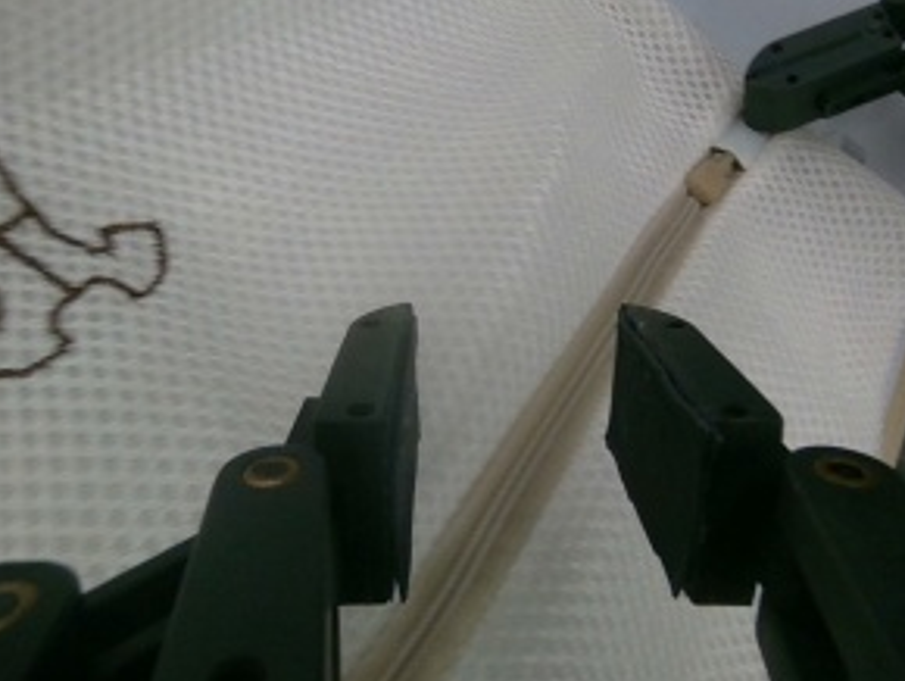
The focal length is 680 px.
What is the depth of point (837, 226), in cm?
20.7
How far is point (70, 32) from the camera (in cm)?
14.5
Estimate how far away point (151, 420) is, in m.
0.108
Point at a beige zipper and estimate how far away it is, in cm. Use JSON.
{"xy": [407, 663], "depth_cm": 10.0}
